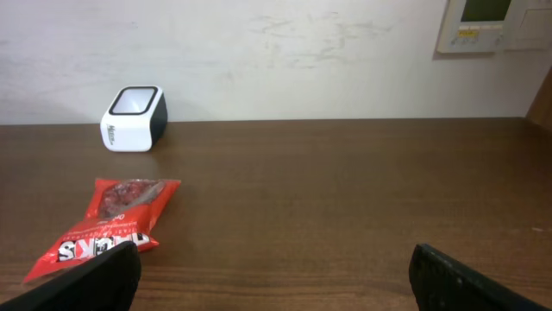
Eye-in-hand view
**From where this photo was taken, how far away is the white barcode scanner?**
Around 48.3 cm.

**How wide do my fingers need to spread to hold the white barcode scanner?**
Close to 11.2 cm.

